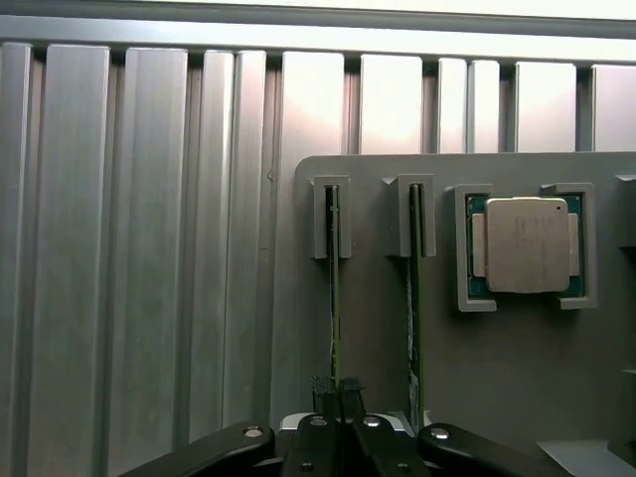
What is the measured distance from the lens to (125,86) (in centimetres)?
19.6

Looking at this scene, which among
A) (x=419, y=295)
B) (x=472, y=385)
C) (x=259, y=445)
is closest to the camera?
(x=259, y=445)

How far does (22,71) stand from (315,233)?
17.2 cm

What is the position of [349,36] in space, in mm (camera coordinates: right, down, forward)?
(16, -106, 199)

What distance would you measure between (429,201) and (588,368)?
0.119 metres

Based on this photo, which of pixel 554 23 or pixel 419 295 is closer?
pixel 419 295

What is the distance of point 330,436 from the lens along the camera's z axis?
9.1cm

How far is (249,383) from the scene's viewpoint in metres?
0.192

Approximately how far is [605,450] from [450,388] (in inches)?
3.10

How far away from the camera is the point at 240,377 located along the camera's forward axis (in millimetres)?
192

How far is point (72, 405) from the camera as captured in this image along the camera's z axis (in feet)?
0.627

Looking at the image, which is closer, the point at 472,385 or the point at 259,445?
the point at 259,445

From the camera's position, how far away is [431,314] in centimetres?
18.8

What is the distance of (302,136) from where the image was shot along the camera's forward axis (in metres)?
0.196

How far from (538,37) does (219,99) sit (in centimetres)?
16.8

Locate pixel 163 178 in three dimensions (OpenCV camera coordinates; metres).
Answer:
(-0.077, -0.032, 0.195)

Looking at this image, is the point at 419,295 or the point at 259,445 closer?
the point at 259,445

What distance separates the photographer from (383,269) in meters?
0.189

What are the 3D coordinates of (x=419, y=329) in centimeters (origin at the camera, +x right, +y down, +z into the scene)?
(4.4, 3.7, 16.6)

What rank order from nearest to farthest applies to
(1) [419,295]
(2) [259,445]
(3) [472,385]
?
(2) [259,445] → (1) [419,295] → (3) [472,385]

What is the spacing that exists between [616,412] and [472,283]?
100mm

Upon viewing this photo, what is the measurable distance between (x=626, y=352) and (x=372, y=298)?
5.05 inches

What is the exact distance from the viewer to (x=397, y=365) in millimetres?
187
